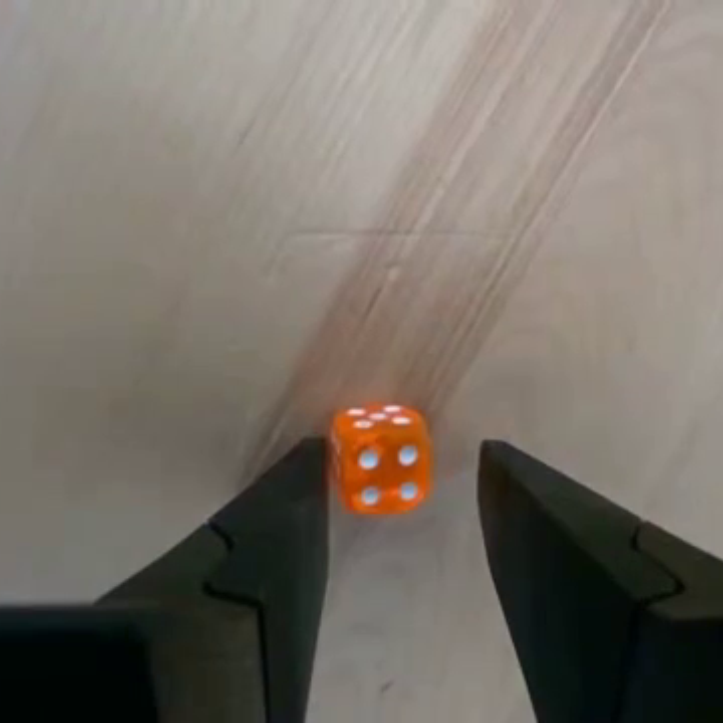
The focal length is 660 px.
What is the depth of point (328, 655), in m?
0.117
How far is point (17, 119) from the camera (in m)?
0.087
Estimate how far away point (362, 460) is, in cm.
9.7
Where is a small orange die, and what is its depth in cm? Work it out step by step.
Position in the image: (378, 438)
Opposite edges: (380, 406), (380, 513)
Size in pixels = 513 - 406 = 107 px
Real size ≈ 1.6 cm
Depth = focal length * real size / size in pixels = 660 * 1.6 / 107 = 9.9 cm
